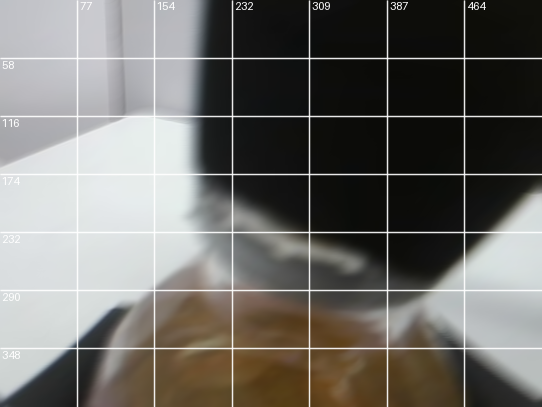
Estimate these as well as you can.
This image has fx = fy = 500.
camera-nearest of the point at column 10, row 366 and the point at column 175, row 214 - The point at column 10, row 366
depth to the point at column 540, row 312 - 15.6 in
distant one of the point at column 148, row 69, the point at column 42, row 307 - The point at column 148, row 69
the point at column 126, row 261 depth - 15.9 in
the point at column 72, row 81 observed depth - 28.7 in
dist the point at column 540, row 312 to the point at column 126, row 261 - 12.7 in
